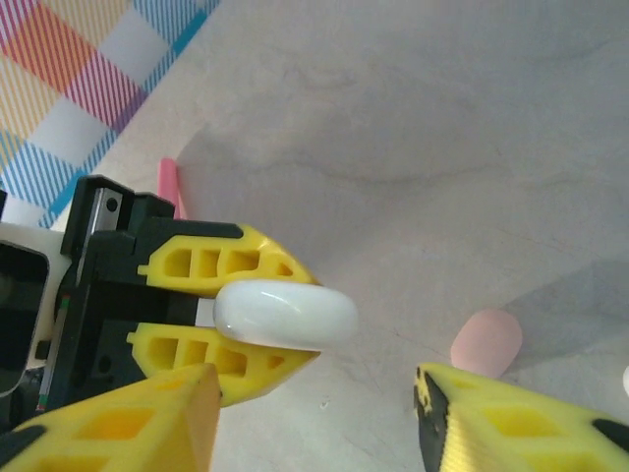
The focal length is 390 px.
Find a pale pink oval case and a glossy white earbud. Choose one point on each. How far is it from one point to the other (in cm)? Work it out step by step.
Pale pink oval case: pixel (487, 343), depth: about 30.8 cm
Glossy white earbud: pixel (273, 314), depth: about 12.3 cm
Gap across the image: about 16.6 cm
Depth gap = 30.8 - 12.3 = 18.5 cm
Total distance = sqrt(gap across the image^2 + depth gap^2) = sqrt(16.6^2 + 18.5^2) = 24.9 cm
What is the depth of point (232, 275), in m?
0.139
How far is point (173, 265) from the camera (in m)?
0.144
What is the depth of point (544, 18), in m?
0.387
